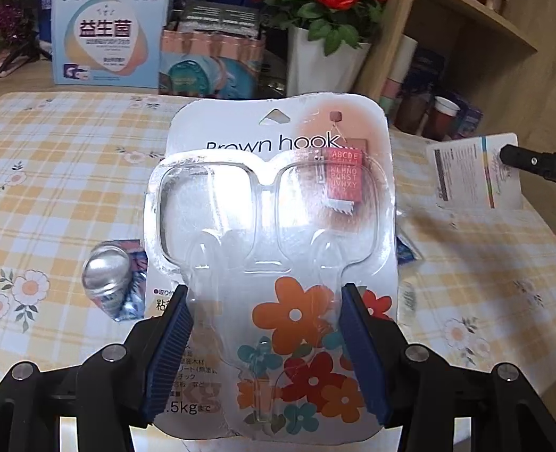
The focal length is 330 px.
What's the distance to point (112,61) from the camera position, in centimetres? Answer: 58.0
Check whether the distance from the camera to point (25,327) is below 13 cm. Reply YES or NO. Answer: NO
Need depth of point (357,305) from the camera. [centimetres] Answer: 10.1
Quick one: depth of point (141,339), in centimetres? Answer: 8.2
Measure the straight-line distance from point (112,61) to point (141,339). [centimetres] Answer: 70.6
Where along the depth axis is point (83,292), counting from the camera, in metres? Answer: 0.248
